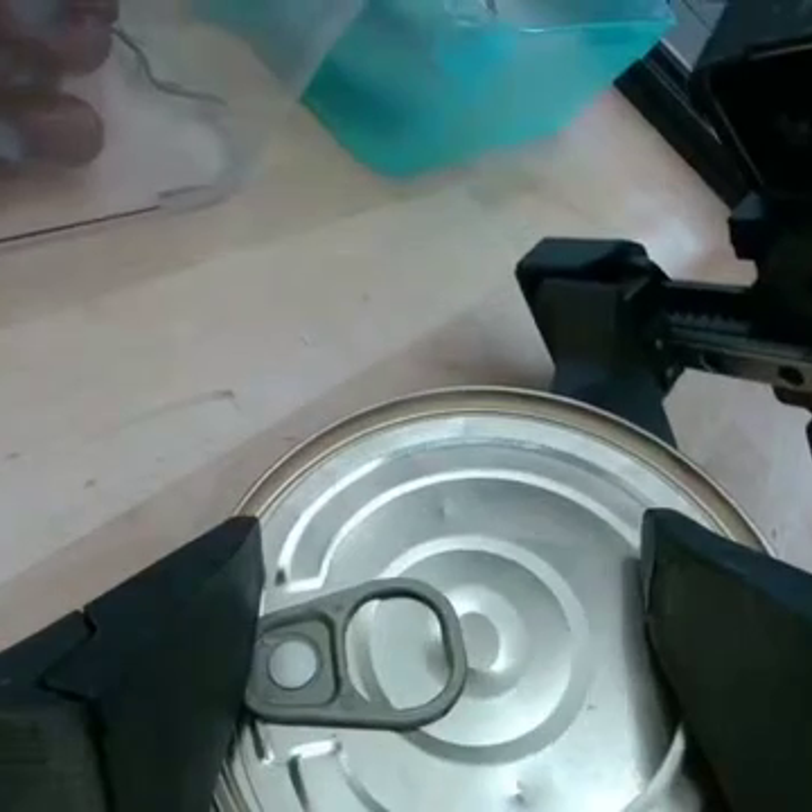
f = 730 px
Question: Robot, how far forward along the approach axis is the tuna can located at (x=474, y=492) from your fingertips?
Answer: 8 mm from the fingertips.

